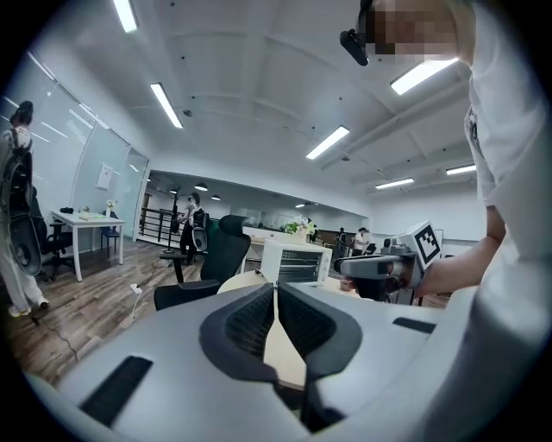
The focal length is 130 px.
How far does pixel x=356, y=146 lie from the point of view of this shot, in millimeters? 2700
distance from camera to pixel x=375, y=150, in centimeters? 264.5
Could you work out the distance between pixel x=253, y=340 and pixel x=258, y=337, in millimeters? 7
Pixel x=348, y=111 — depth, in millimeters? 1974
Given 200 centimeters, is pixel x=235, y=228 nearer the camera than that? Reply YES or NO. YES
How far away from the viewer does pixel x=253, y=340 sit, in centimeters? 7.3
